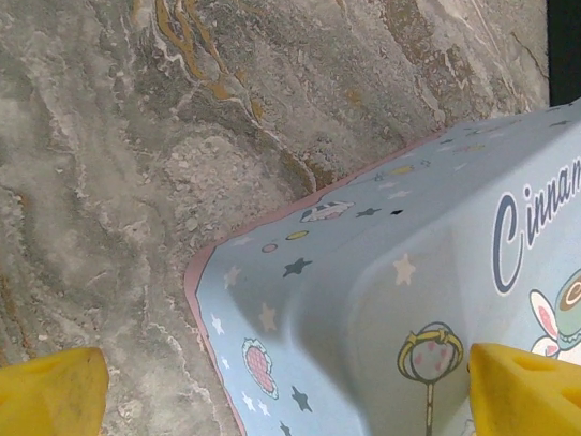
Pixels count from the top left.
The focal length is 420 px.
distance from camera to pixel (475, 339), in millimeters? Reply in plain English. Pixel (475, 339) has a depth from the camera of 97 mm.
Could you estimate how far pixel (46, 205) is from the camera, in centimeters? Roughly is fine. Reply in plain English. The distance between the lens and pixel (46, 205) is 11 cm.
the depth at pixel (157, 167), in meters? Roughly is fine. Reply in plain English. Relative to the camera, pixel (157, 167) sits at a depth of 0.13 m.
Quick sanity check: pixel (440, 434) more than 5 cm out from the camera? Yes.
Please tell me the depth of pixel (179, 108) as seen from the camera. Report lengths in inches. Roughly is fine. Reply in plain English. The range from the camera to pixel (179, 108) is 5 in.
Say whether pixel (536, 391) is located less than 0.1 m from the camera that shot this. Yes.
